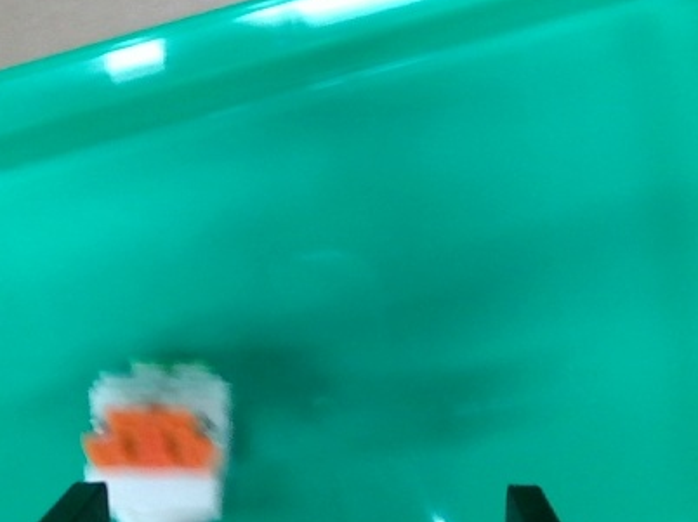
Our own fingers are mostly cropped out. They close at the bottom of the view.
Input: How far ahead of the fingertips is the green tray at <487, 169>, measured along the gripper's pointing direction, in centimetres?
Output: Around 4.6cm to go.
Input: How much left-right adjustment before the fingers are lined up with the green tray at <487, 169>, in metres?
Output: Roughly 0.051m right.
